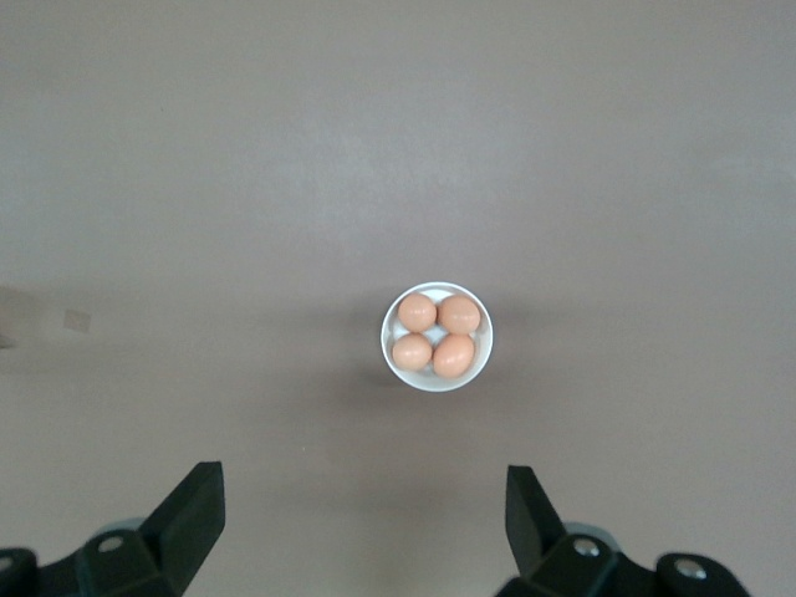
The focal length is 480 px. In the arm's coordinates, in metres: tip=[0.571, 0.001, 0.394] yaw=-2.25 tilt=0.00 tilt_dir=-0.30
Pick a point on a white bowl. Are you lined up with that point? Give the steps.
White bowl: at (427, 379)
Where the gripper would land: (388, 317)
Gap right in the picture ≈ 0.042 m
Gap up in the picture ≈ -0.071 m
Picture right, in the arm's axes = (cos(yaw), sin(yaw)) = (cos(-2.25), sin(-2.25)) = (-0.628, -0.778)
Picture up, in the arm's axes = (-sin(yaw), cos(yaw)) = (0.778, -0.628)
Move = gap right · picture right + gap up · picture up = 0.042 · (-0.628, -0.778) + (-0.071) · (0.778, -0.628) = (-0.082, 0.012) m
Goal = tip + move = (0.571, 0.001) + (-0.082, 0.012) = (0.489, 0.013) m
Distance to move = √((-0.082)² + 0.012²) = 0.083 m
Lined up (within 0.02 m)? 0.083 ≥ 0.02, so no
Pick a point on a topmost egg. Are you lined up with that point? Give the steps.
Topmost egg: at (416, 310)
Where the gripper would land: (388, 317)
Gap right in the picture ≈ 0.029 m
Gap up in the picture ≈ 0.010 m
Picture right, in the arm's axes = (cos(yaw), sin(yaw)) = (cos(-2.25), sin(-2.25)) = (-0.628, -0.778)
Picture up, in the arm's axes = (-sin(yaw), cos(yaw)) = (0.778, -0.628)
Move = gap right · picture right + gap up · picture up = 0.029 · (-0.628, -0.778) + 0.010 · (0.778, -0.628) = (-0.010, -0.029) m
Goal = tip + move = (0.571, 0.001) + (-0.010, -0.029) = (0.561, -0.028) m
Distance to move = √((-0.010)² + (-0.029)²) = 0.031 m
Lined up (within 0.02 m)? 0.031 ≥ 0.02, so no
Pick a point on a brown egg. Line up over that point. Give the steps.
Brown egg: at (454, 353)
Where the gripper would land: (388, 317)
Gap right in the picture ≈ 0.071 m
Gap up in the picture ≈ -0.039 m
Picture right, in the arm's axes = (cos(yaw), sin(yaw)) = (cos(-2.25), sin(-2.25)) = (-0.628, -0.778)
Picture up, in the arm's axes = (-sin(yaw), cos(yaw)) = (0.778, -0.628)
Move = gap right · picture right + gap up · picture up = 0.071 · (-0.628, -0.778) + (-0.039) · (0.778, -0.628) = (-0.075, -0.031) m
Goal = tip + move = (0.571, 0.001) + (-0.075, -0.031) = (0.496, -0.030) m
Distance to move = √((-0.075)² + (-0.031)²) = 0.081 m
Lined up before the move (within 0.02 m)? 0.081 ≥ 0.02, so no
